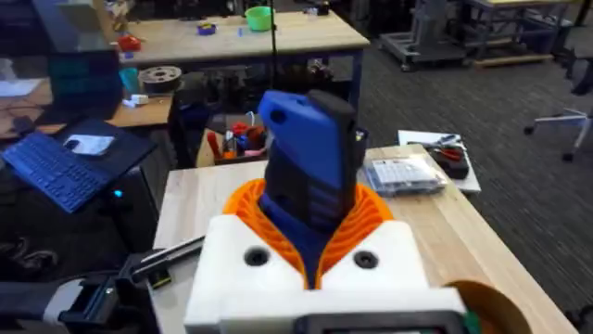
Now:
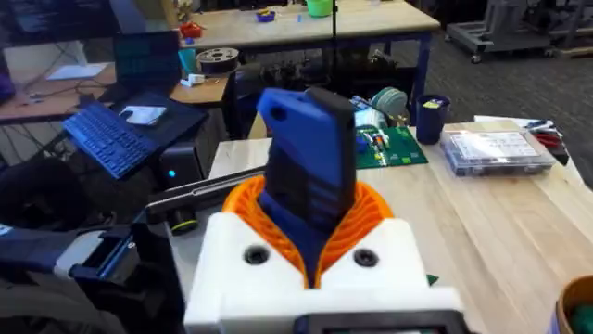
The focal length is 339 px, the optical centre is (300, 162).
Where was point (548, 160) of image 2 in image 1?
[442, 181]
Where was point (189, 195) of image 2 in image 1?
[164, 260]
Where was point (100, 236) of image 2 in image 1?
[80, 284]
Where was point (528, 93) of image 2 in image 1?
[448, 101]
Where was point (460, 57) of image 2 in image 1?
[392, 65]
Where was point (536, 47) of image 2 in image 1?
[454, 58]
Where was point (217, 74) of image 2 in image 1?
[160, 94]
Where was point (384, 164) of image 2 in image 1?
hidden
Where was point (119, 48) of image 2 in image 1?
[54, 68]
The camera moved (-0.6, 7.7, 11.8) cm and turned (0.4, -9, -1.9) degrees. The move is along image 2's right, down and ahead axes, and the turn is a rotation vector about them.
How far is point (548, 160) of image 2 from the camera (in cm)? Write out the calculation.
Match in image 1: (442, 181)
Lens distortion: small
Without the rotation = (442, 181) rotated by (-0.4, 9, 1.9) degrees = (509, 191)
Parallax in x = 509 - 548 = -39 px
Pixels from centre = 509 - 300 = 209 px
Depth = (focal length * move right - pixels from centre * move ahead) / parallax = (339 * (-0.6) - 209 * 11.8) / (-39) = (-203.4 - 2466.2) / (-39) = -2669.6 / (-39) = 68.5 cm
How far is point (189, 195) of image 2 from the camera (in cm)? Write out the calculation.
Match in image 1: (164, 260)
Lens distortion: small
Without the rotation = (164, 260) rotated by (-0.4, 9, 1.9) degrees = (219, 254)
Parallax in y = 254 - 195 = 59 px
Pixels from centre = 254 - 162 = 92 px
Depth = (focal length * move down - pixels from centre * move ahead) / parallax = (339 * 7.7 - 92 * 11.8) / 59 = (2610.3 - 1085.6) / 59 = 1524.7 / 59 = 25.8 cm
